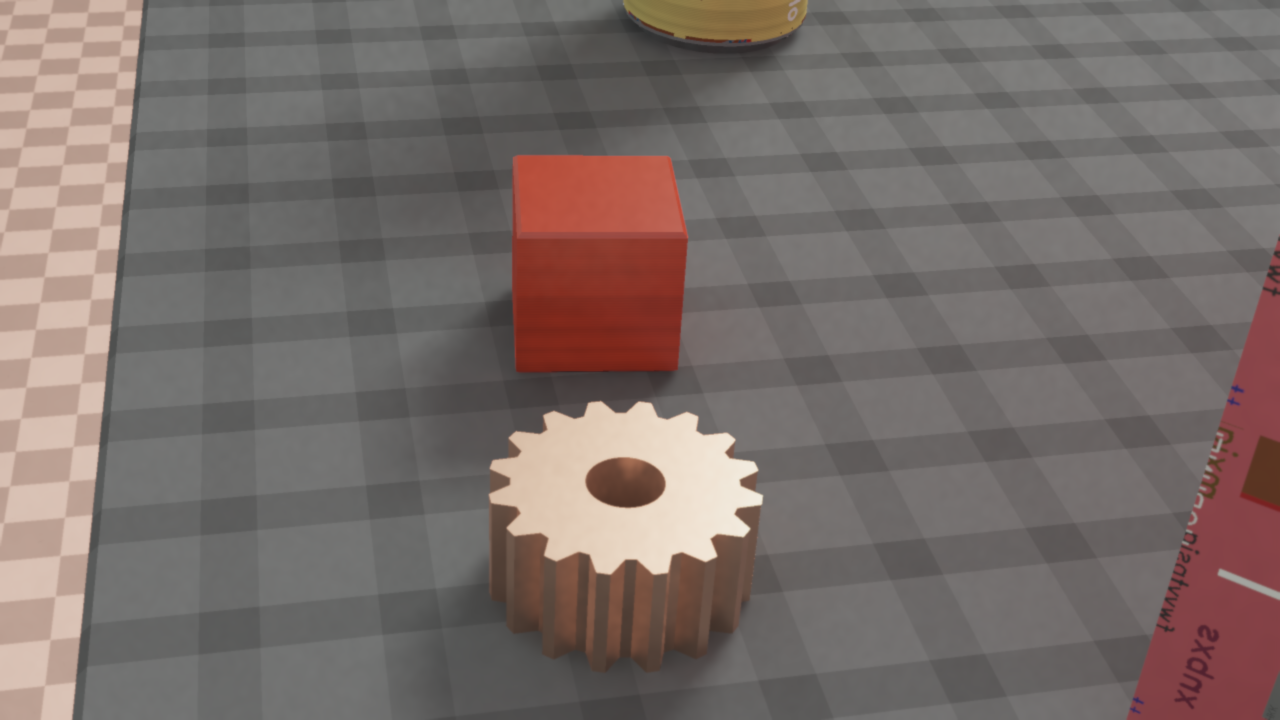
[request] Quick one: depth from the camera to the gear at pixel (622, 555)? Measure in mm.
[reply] 253 mm
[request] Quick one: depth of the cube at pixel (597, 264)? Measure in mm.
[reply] 314 mm
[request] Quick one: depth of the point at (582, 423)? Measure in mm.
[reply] 281 mm
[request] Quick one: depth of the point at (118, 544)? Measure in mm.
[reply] 281 mm
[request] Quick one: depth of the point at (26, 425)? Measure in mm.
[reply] 1557 mm
